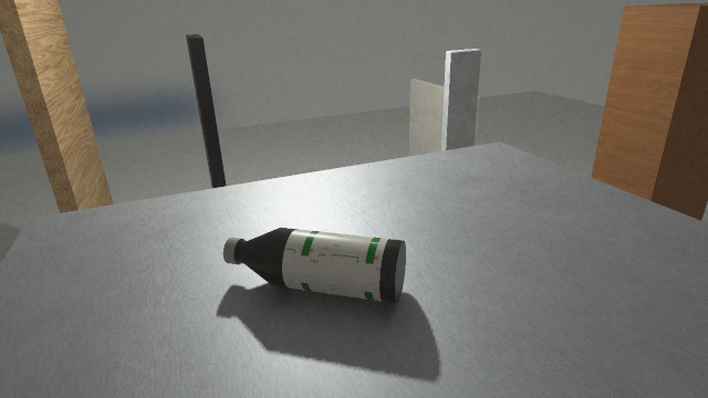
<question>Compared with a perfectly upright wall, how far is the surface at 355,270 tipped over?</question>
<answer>about 26 deg</answer>
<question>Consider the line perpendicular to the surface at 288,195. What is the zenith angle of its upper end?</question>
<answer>about 0 deg</answer>
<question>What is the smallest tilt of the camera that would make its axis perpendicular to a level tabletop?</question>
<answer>about 66 deg</answer>
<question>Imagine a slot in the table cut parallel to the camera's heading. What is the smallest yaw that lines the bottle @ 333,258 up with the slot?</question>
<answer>about 73 deg</answer>
